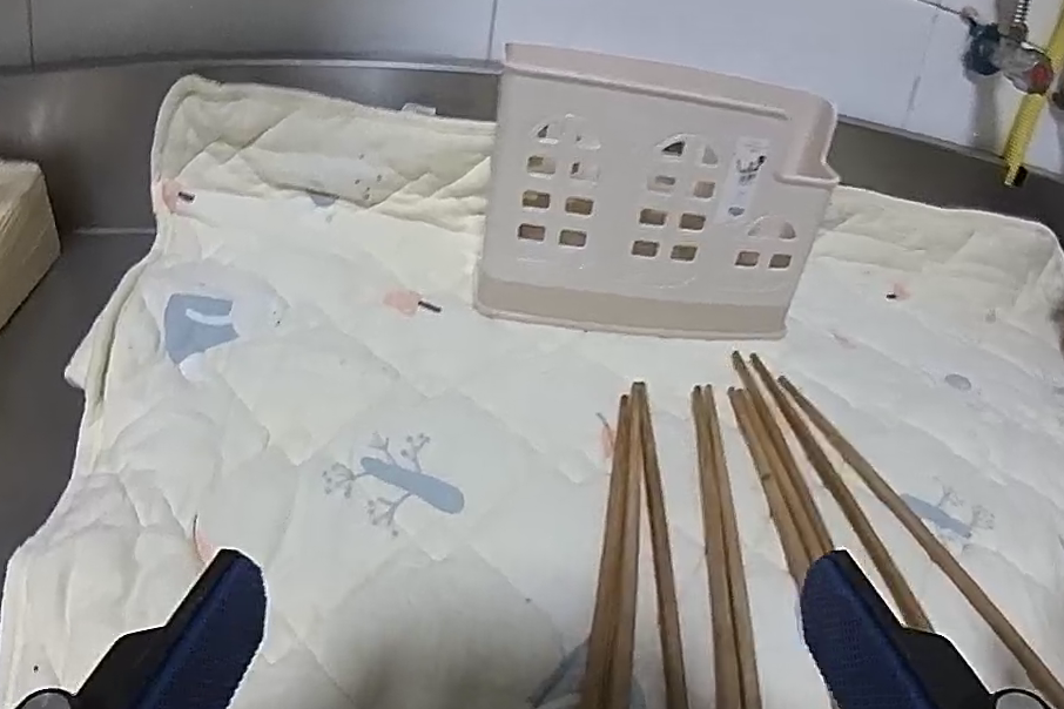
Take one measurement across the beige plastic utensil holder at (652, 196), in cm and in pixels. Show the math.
Real size ≈ 15.6 cm
Edges: (640, 334), (677, 66)
Apparent size = sqrt((677 - 640)^2 + (334 - 66)^2) = 271 px
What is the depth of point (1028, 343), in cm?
49.0
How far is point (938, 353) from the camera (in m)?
0.45
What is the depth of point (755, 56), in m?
0.47
